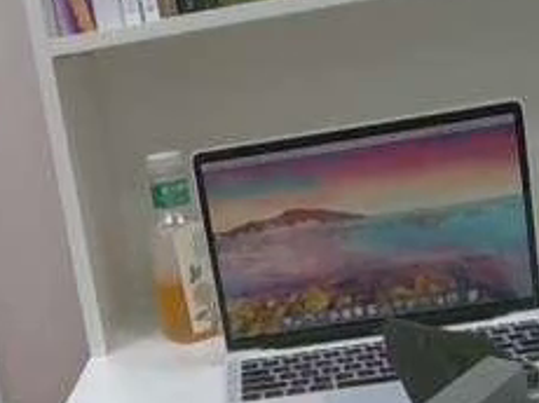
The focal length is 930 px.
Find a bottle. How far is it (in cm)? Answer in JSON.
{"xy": [183, 268], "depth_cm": 97.8}
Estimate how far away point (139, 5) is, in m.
1.009
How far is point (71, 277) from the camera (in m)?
1.250
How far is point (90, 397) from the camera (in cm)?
88.4
